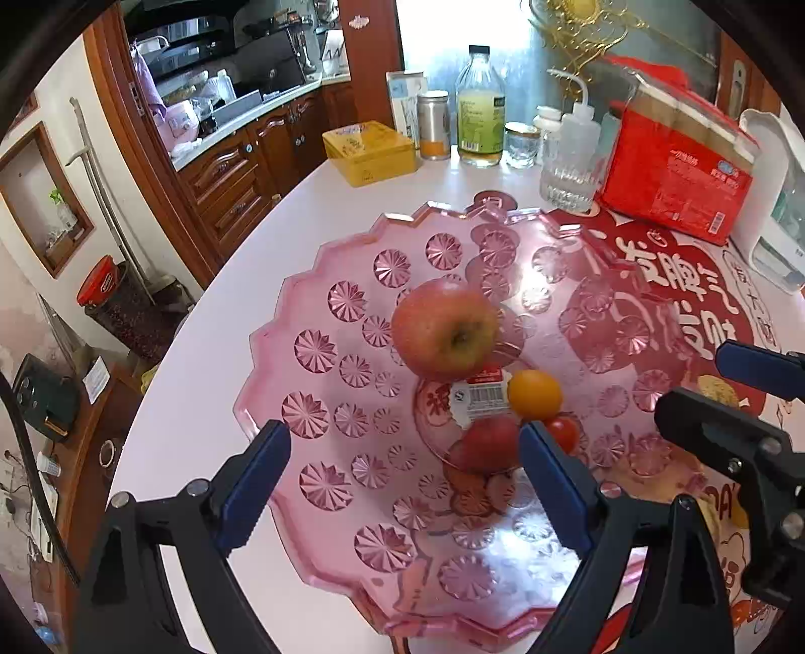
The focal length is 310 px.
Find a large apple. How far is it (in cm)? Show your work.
Position in the image: (446, 325)
Endpoints: (399, 304), (487, 357)
Size in pixels = sqrt((487 - 399)^2 + (357 - 304)^2) = 103 px
True size ≈ 6.2 cm
Depth = focal length * true size / size in pixels = 310 * 6.2 / 103 = 18.7 cm
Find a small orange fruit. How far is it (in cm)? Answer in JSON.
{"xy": [535, 394], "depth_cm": 17.0}
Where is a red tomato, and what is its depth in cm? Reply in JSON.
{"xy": [563, 427], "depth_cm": 15.7}
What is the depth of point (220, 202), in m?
1.00
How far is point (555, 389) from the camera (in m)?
0.17
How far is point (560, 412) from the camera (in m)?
0.19
